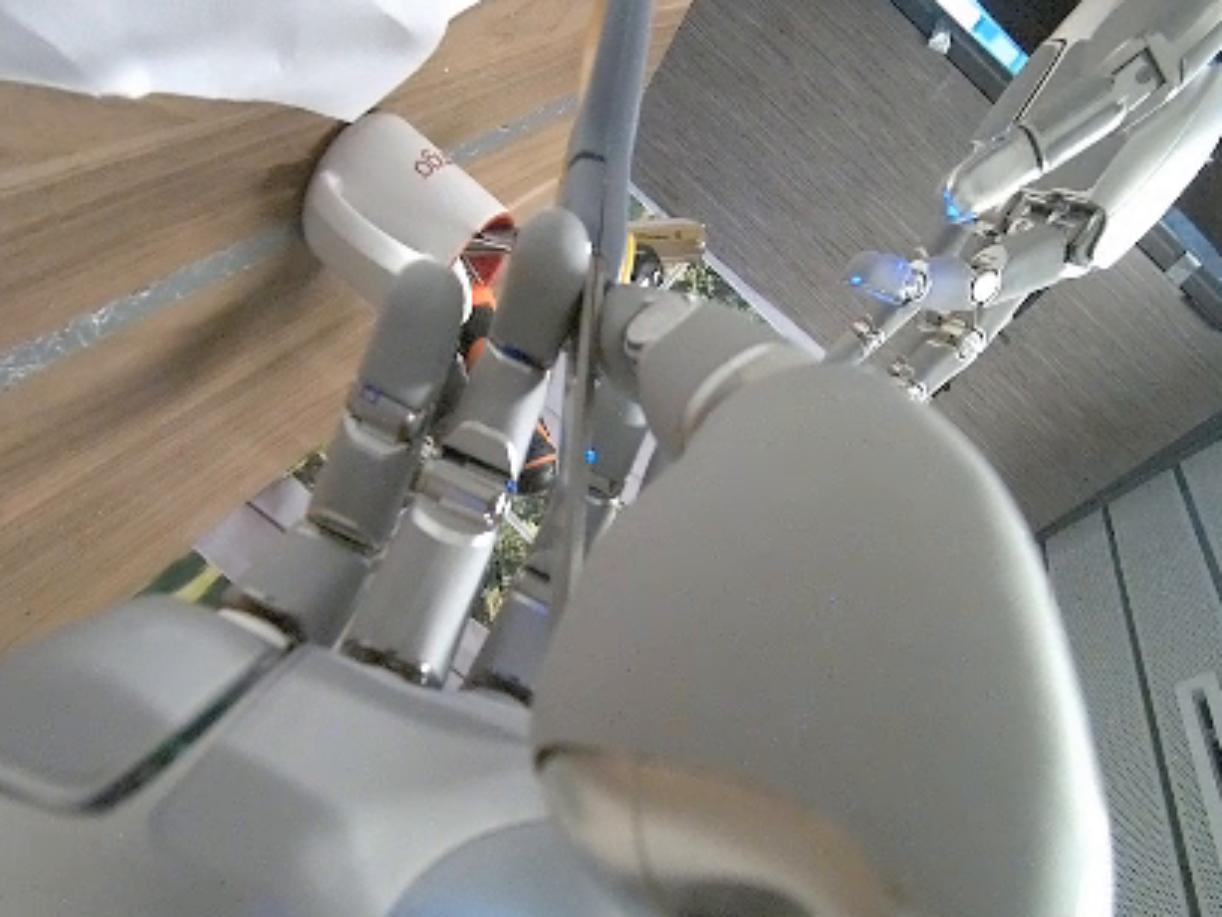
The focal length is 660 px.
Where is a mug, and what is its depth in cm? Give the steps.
Position in the image: (386, 192)
Edge pixels: (333, 272), (443, 149)
Apparent size = √((443 - 333)² + (272 - 149)²) = 165 px
Physical size ≈ 8.8 cm
Depth = focal length · physical size / apparent size = 660 · 8.8 / 165 = 35.2 cm
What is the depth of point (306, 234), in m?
0.377
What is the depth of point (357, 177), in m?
0.354
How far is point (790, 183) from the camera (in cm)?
184.5
